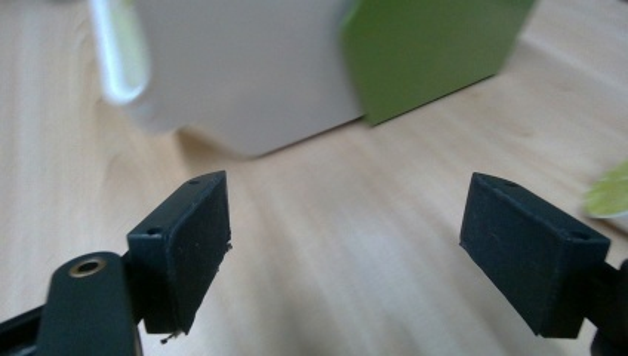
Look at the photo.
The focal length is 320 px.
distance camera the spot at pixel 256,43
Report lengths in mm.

Looks like 126 mm.

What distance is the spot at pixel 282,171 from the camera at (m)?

It's 0.174 m away.

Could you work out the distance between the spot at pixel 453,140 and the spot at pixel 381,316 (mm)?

Around 115 mm.

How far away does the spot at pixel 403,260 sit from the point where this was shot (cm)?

About 14.3 cm.

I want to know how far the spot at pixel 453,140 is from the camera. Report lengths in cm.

Approximately 19.1 cm.

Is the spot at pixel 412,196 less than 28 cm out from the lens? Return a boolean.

true

